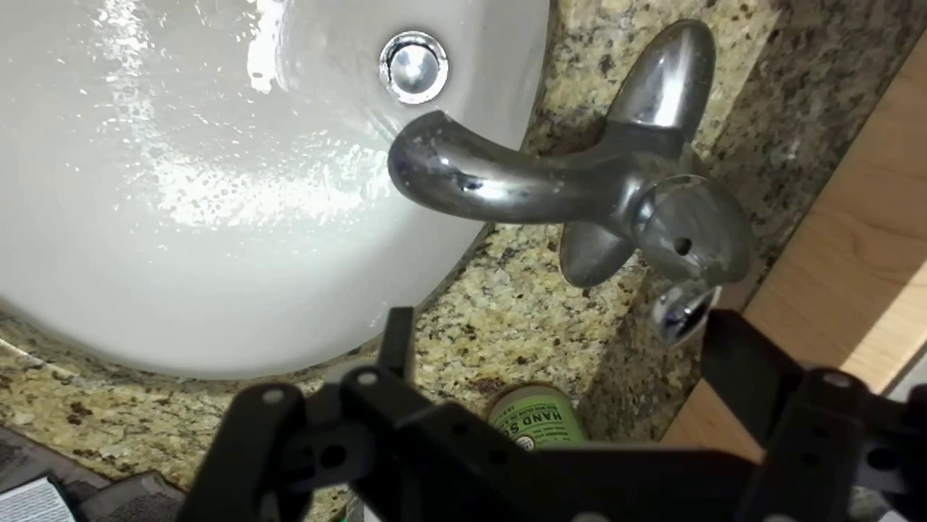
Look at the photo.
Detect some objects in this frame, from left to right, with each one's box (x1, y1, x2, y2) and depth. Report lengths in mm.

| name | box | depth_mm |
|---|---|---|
| white sink | [0, 0, 548, 378] | 388 |
| metal sink drain stopper | [379, 30, 449, 104] | 403 |
| metal faucet | [387, 20, 753, 341] | 243 |

